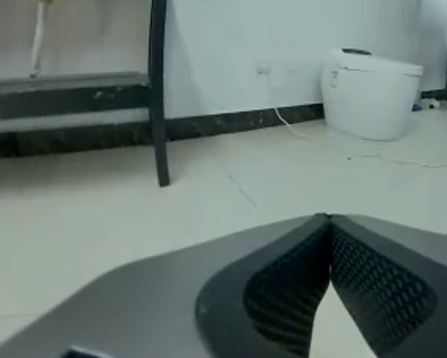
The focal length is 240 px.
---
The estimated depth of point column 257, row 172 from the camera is 97.9 centimeters.
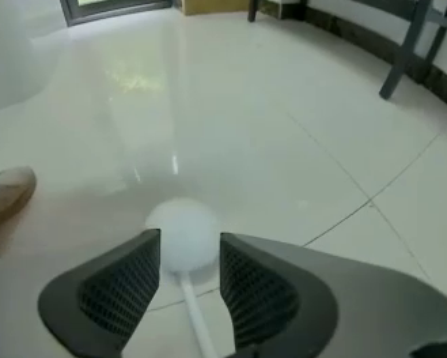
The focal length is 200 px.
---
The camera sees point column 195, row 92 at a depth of 56.5 centimeters.
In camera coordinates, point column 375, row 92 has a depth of 66.9 centimeters.
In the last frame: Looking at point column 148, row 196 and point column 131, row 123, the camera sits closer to point column 148, row 196.
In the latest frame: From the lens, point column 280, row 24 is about 114.0 centimeters away.
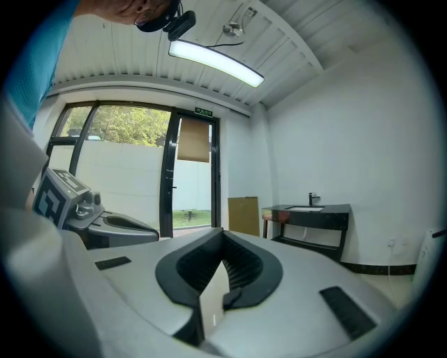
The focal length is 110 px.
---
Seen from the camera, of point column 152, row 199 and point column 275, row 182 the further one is point column 275, row 182.
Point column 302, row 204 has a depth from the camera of 130.4 centimeters.
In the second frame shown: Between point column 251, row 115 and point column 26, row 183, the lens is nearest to point column 26, row 183.
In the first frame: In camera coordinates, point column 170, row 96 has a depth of 126.7 centimeters.
